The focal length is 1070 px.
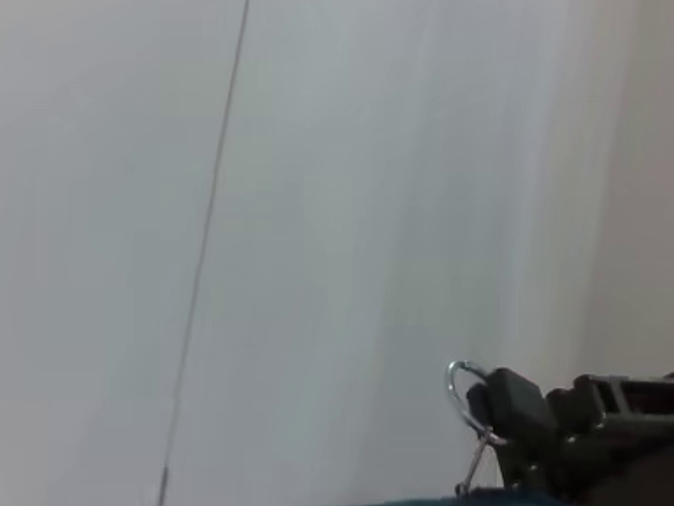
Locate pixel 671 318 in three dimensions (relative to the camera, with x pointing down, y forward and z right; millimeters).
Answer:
(87, 1452, 438)

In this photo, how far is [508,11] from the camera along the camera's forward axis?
1.091 m

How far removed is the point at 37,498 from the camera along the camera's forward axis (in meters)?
0.571

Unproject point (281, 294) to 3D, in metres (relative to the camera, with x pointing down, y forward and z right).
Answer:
(0.030, 0.771, -0.040)

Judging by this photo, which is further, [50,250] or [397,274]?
[397,274]

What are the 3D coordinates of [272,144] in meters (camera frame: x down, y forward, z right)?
(-0.074, 0.729, -0.044)

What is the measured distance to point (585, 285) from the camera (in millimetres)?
1493

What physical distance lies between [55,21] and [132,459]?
10.47 inches

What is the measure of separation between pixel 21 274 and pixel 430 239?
0.529 m

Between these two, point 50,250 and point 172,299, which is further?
point 172,299

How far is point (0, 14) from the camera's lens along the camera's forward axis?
1.640 ft

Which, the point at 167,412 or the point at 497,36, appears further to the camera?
the point at 497,36

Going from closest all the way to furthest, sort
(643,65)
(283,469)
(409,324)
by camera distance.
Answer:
1. (283,469)
2. (409,324)
3. (643,65)

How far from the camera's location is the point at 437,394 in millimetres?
1070

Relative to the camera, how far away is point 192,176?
0.650 meters

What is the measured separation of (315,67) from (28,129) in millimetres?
287

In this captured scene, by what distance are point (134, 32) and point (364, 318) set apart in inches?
15.16

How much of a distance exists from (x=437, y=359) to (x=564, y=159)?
391 mm

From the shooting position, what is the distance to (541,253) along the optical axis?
1.301 metres

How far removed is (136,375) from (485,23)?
1.864 ft

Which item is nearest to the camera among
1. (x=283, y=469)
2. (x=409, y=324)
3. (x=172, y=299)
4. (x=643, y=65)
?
(x=172, y=299)

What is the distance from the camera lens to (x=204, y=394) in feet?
2.301

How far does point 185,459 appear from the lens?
693 millimetres
